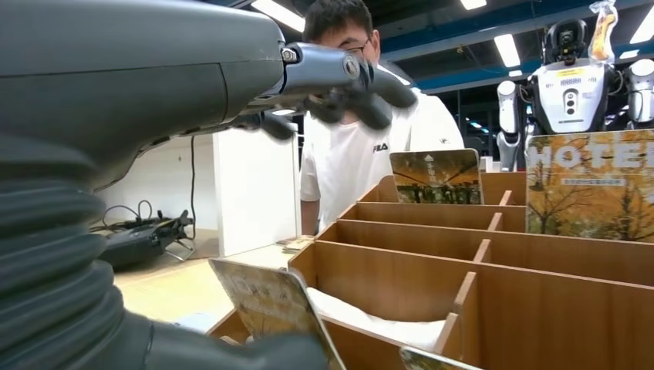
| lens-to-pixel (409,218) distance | 21.2 cm |
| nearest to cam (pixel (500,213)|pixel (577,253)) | pixel (577,253) |
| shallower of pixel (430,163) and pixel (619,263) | pixel (619,263) |
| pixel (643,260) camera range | 12.9 cm |
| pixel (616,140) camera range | 15.0 cm |
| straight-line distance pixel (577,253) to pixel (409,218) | 8.9 cm |
